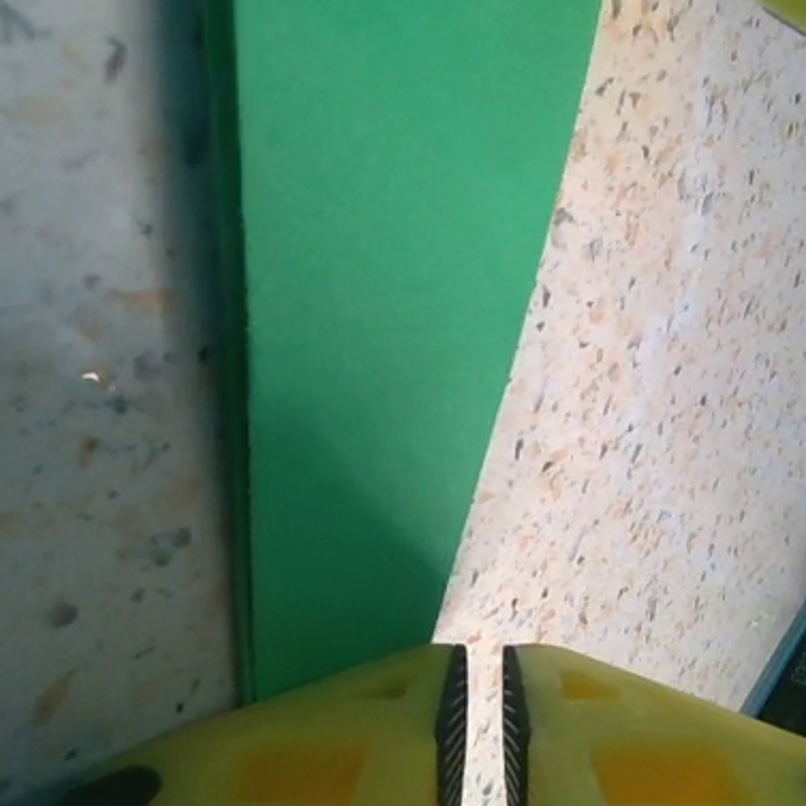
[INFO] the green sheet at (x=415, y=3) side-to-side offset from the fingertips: Left 0.5 centimetres
